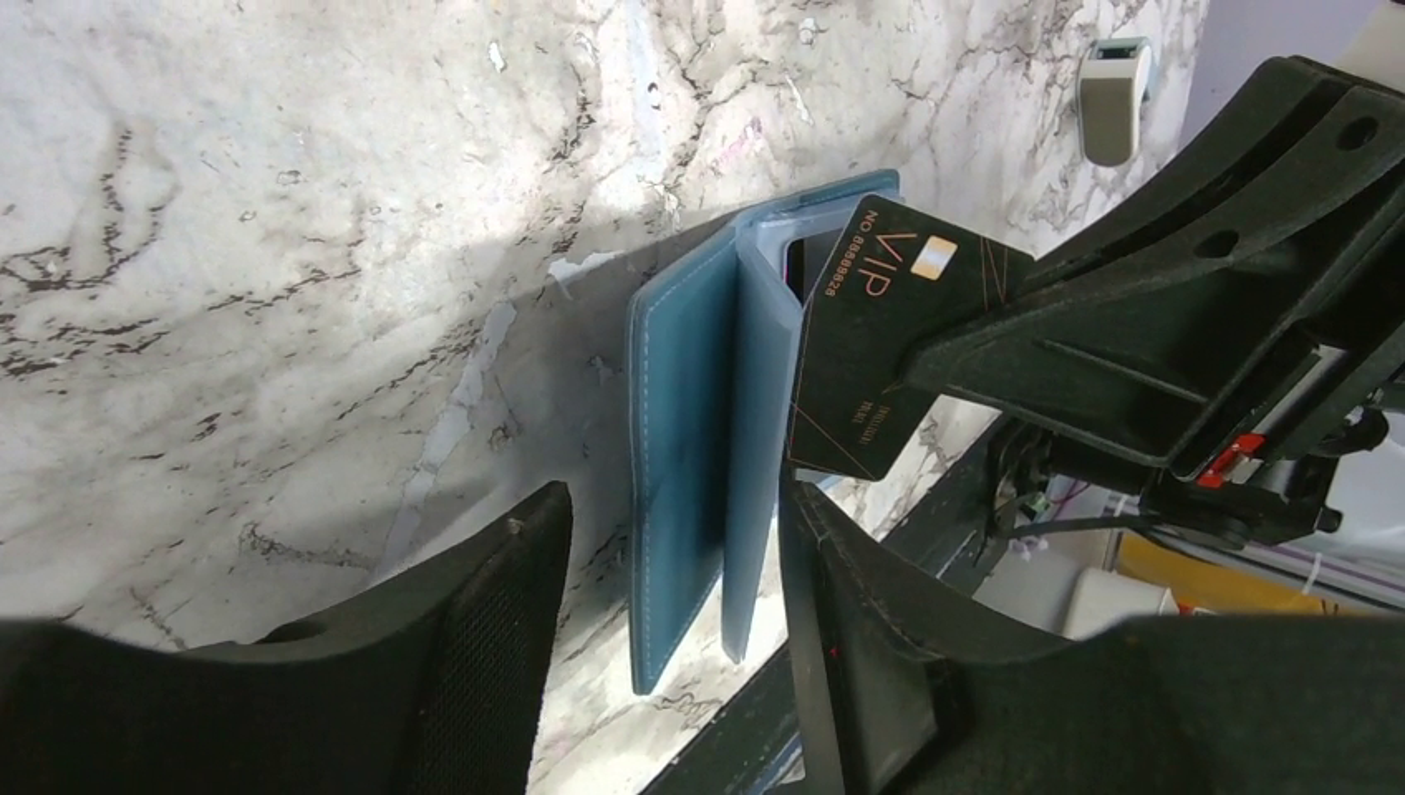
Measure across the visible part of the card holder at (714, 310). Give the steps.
Actual span: about 12.7 cm
Edges: (631, 648), (780, 199)
Apparent span = sqrt((780 - 631)^2 + (648 - 199)^2) = 473 px
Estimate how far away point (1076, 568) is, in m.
0.744
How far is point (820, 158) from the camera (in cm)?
21.4
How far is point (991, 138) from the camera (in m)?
0.303
